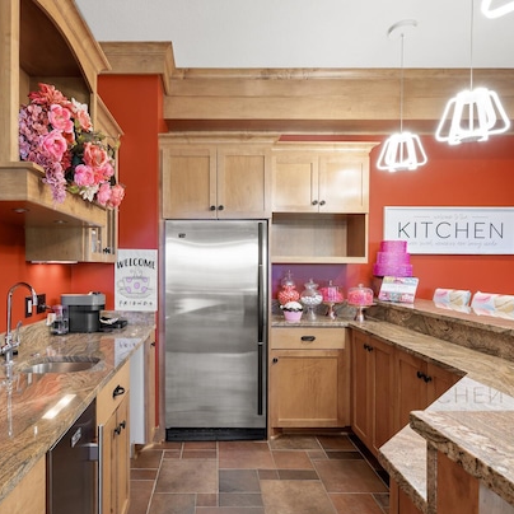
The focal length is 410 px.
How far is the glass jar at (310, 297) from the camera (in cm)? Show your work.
Endpoints: (304, 284), (315, 318)
Physical span ~ 32.9 cm
Span in pixels = sqrt((315 - 304)**2 + (318 - 284)**2) = 36 px
Depth = focal length * physical span / span in pixels = 410 * 32.9 / 36 = 374.7 cm
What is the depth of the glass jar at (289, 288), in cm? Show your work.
Endpoints: (286, 272), (298, 300)
Physical span ~ 28.1 cm
Span in pixels = sqrt((298 - 286)**2 + (300 - 272)**2) = 30 px
Depth = focal length * physical span / span in pixels = 410 * 28.1 / 30 = 384.0 cm
